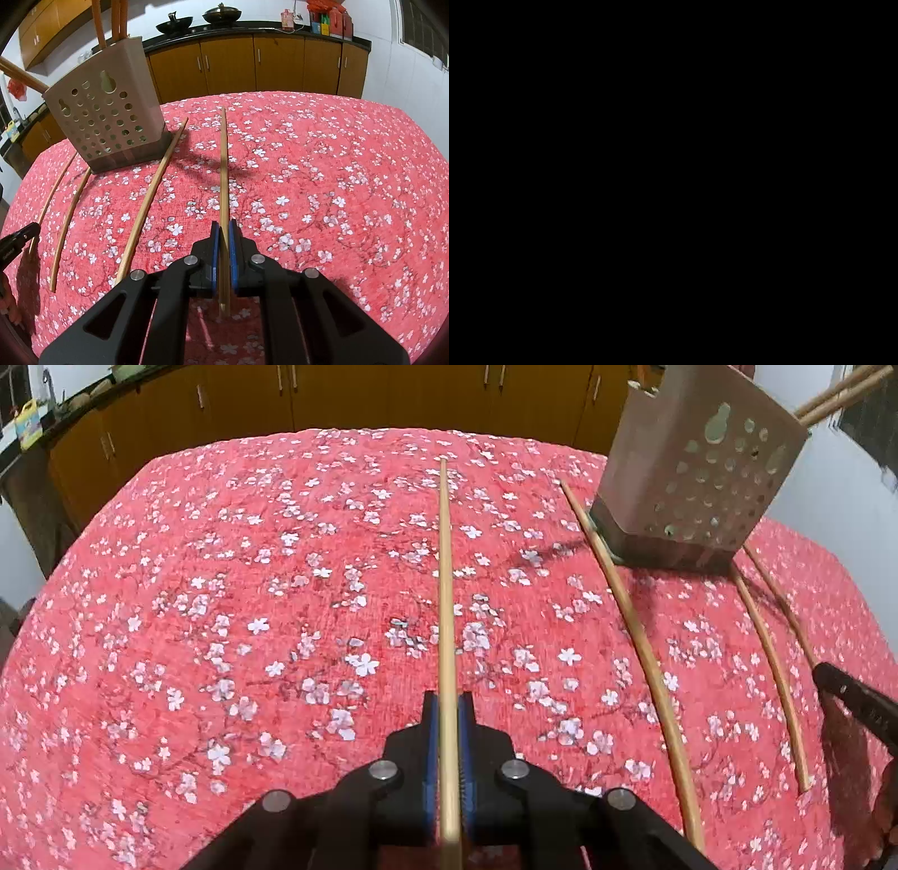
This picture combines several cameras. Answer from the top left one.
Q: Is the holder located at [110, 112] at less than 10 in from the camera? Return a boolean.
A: True
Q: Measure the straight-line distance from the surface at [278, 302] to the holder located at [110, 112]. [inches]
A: 7.9 in
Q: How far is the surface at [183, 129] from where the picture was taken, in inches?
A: 9.1 in
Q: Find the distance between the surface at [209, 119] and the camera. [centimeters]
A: 24.1 cm
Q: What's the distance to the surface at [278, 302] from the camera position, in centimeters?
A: 4.9 cm
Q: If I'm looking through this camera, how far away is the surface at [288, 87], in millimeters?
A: 1187 mm
